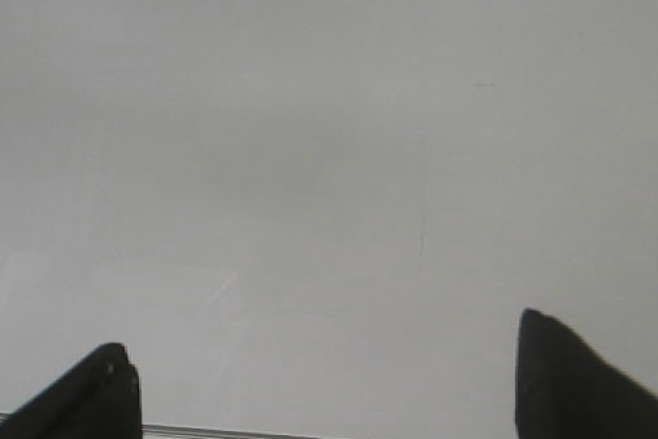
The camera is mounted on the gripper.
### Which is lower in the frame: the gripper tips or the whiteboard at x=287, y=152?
The gripper tips.

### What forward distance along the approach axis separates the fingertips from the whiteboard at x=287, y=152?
25.1 centimeters.

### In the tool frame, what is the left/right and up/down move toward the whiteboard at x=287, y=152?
2.3 centimeters left, 2.6 centimeters down.

